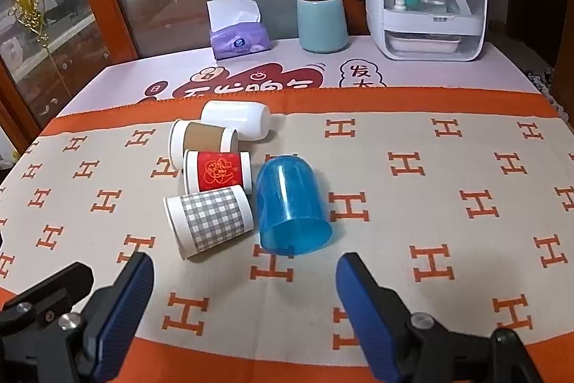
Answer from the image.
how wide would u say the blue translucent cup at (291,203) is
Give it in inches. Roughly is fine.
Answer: Around 3 in, I'd say.
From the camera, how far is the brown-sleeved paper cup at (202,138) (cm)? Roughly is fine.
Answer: Looks like 42 cm.
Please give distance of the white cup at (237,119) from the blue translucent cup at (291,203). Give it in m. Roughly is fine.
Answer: 0.18 m or so.
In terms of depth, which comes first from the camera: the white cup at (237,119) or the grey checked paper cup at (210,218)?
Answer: The grey checked paper cup, it seems.
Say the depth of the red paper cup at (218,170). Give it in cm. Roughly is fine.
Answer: That's 37 cm.
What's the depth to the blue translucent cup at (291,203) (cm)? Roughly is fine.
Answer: 31 cm or so.
